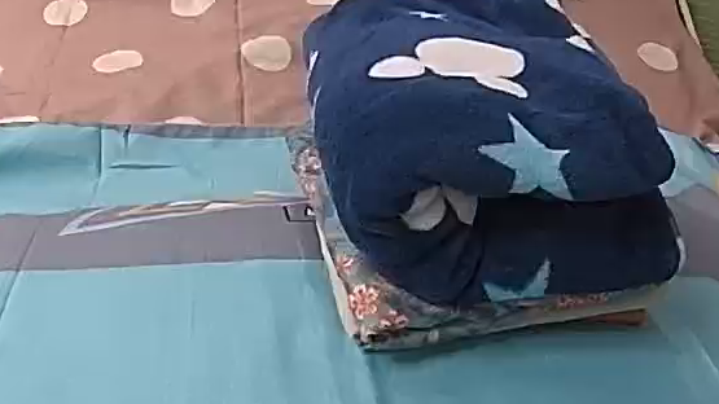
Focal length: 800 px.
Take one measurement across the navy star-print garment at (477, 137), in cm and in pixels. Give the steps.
Physical span ≈ 18.7 cm
Endpoints: (320, 154), (654, 119)
Apparent span = √((654 - 320)² + (154 - 119)²) = 336 px
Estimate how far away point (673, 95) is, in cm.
106.6
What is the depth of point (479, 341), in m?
0.495
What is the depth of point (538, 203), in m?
0.430
